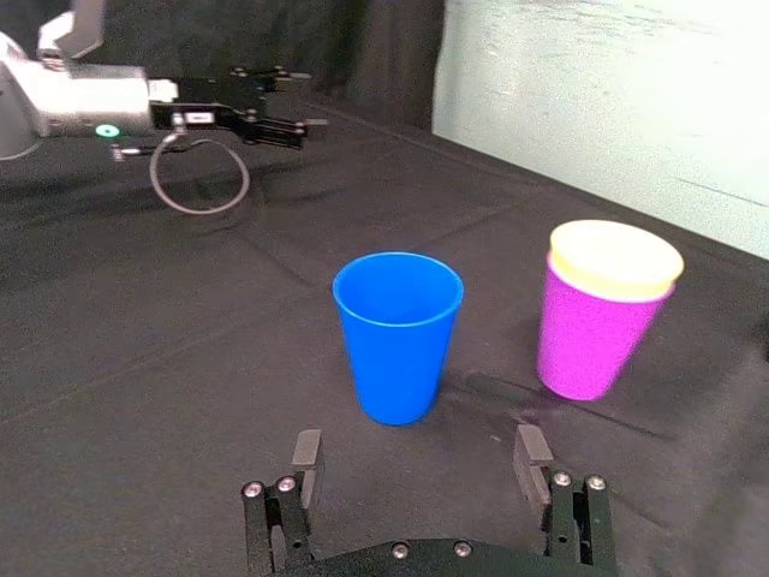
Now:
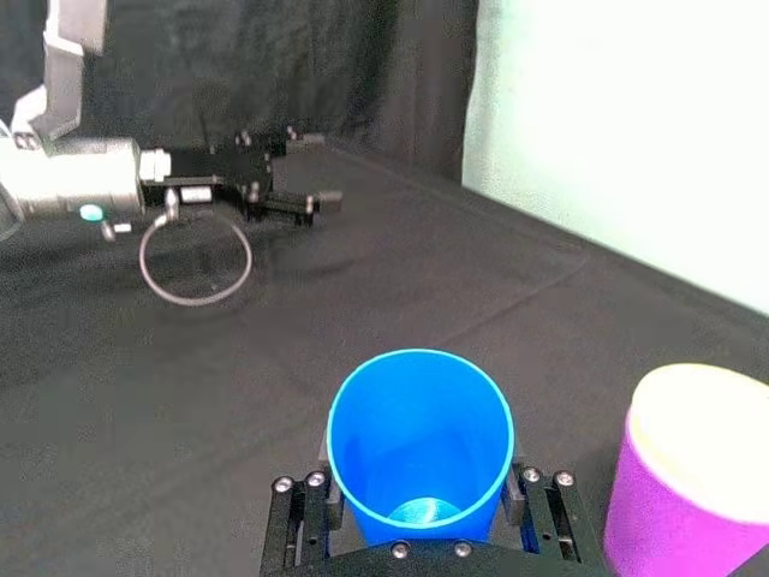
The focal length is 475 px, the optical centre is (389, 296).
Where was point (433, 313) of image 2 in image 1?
[406, 227]
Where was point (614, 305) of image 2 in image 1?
[559, 222]
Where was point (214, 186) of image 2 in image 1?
[215, 110]
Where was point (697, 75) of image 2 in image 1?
[641, 33]
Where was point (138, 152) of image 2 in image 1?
[147, 79]
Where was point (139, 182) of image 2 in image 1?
[150, 103]
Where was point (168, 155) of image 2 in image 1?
[174, 84]
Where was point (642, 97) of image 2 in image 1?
[594, 55]
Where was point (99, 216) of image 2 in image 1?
[114, 132]
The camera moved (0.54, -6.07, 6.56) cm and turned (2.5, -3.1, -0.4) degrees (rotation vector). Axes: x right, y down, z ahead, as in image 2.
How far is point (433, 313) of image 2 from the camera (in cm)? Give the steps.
In image 1: (406, 227)
Lens distortion: small
Corrected for the turn = (406, 227) rotated by (-2.5, 3.1, 0.4) degrees = (432, 248)
Parallax in y = 248 - 313 = -65 px
Pixels from centre = 248 - 296 = -48 px
Depth = (focal length * move down - pixels from centre * move ahead) / parallax = (475 * (-6.07) - (-48) * 6.56) / (-65) = (-2883.25 - (-314.88)) / (-65) = -2568.37 / (-65) = 39.5 cm
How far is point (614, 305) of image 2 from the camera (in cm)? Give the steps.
In image 1: (559, 222)
Lens distortion: small
Corrected for the turn = (559, 222) rotated by (-2.5, 3.1, 0.4) degrees = (588, 243)
Parallax in y = 243 - 305 = -62 px
Pixels from centre = 243 - 296 = -53 px
Depth = (focal length * move down - pixels from centre * move ahead) / parallax = (475 * (-6.07) - (-53) * 6.56) / (-62) = (-2883.25 - (-347.68)) / (-62) = -2535.57 / (-62) = 40.9 cm
